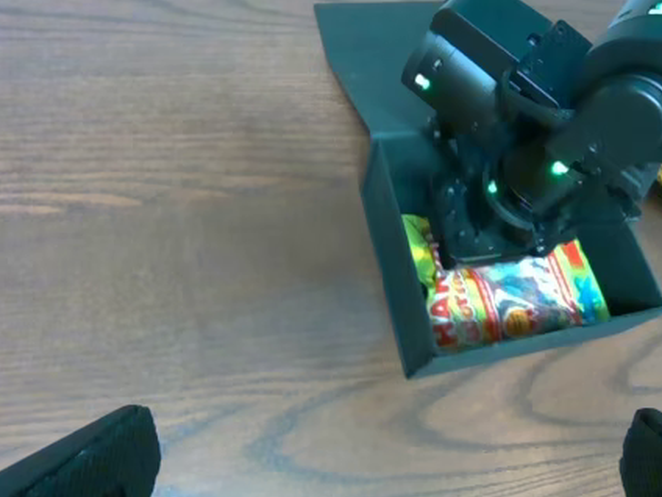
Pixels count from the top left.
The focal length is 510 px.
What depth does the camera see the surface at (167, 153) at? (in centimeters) The camera is separated from the surface at (167, 153) by 46.9 centimeters.
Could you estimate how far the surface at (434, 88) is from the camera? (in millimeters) The estimated depth of the surface at (434, 88) from the camera is 263 millimeters.
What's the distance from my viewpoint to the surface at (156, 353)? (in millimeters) The surface at (156, 353) sits 396 millimeters from the camera.
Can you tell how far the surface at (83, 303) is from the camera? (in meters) The z-distance from the camera to the surface at (83, 303) is 0.408 meters.
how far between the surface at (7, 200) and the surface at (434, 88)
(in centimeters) The straight-line distance between the surface at (7, 200) and the surface at (434, 88) is 36.4 centimeters.
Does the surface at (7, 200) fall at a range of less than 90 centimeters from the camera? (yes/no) Yes.
